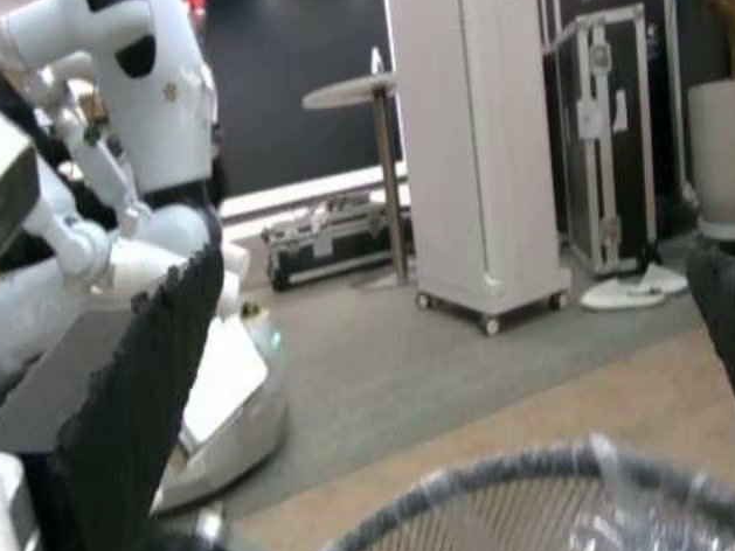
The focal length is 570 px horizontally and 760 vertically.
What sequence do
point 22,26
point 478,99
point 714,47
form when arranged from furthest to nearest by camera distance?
point 714,47 > point 478,99 > point 22,26

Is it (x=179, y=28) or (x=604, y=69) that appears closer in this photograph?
(x=179, y=28)

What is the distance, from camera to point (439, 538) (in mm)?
219

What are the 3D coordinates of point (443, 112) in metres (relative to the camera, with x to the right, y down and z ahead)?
(0.254, -0.401, 1.840)

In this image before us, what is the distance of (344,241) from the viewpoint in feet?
9.910

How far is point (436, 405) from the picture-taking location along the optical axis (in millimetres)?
1390

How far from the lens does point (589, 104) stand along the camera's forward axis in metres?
1.907

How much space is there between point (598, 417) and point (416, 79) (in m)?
1.150

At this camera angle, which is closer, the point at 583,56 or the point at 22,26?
the point at 22,26

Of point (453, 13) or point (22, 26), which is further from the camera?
point (453, 13)

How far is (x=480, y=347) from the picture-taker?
169.4 cm

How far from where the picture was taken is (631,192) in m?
1.934

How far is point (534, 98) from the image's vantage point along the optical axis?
5.722 ft

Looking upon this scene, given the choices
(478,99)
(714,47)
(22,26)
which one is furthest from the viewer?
(714,47)

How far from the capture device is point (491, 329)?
1753 mm

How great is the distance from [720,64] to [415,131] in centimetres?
117.5

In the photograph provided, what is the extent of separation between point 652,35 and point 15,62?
207.9 centimetres

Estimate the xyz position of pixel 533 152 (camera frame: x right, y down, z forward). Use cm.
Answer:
(52.6, -29.2, 174.8)

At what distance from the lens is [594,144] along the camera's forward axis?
1928 mm

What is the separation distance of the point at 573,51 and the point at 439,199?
0.633 metres

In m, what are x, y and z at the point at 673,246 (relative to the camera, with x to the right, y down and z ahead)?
(1.202, -0.085, 2.131)

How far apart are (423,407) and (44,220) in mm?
853

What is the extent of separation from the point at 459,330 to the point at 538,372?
0.471 metres
